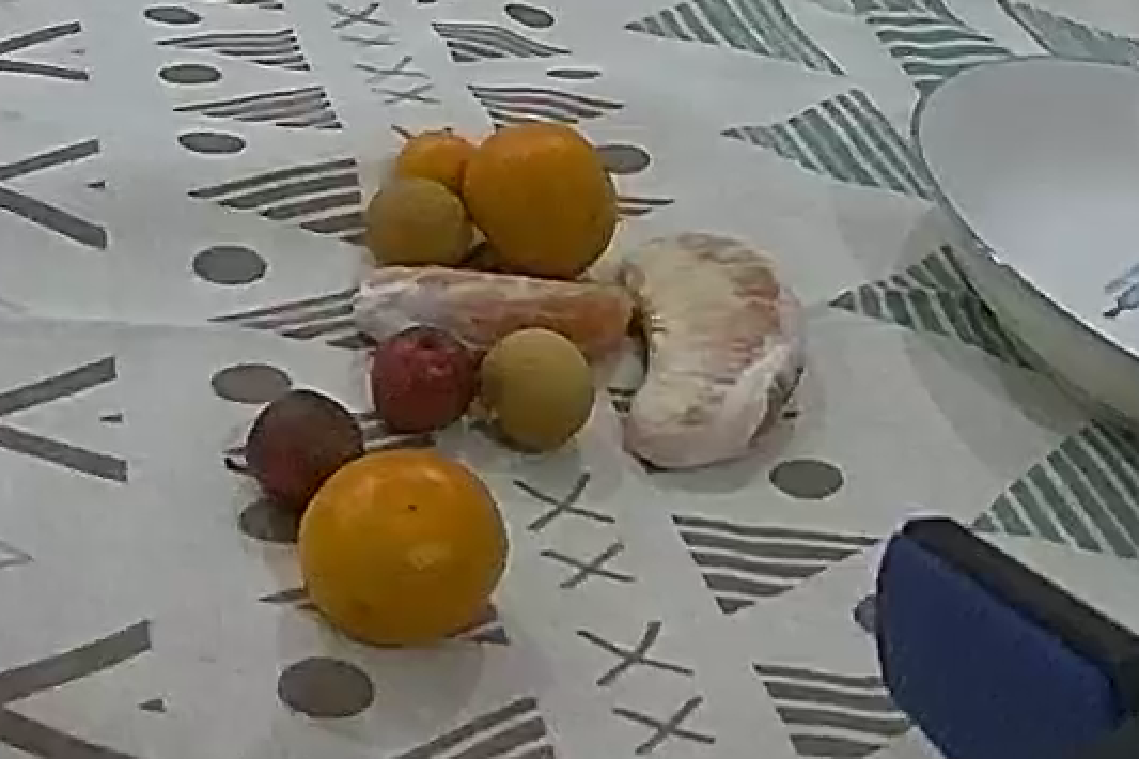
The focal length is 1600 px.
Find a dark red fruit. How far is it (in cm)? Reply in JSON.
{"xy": [306, 450], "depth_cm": 32.5}
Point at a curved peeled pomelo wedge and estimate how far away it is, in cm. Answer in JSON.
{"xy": [716, 353], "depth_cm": 37.9}
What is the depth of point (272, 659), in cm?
29.4
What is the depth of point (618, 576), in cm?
32.7
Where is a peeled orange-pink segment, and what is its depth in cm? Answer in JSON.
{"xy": [498, 311], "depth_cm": 37.8}
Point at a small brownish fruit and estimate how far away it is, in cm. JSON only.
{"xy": [417, 219], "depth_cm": 41.0}
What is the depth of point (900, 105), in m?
0.540
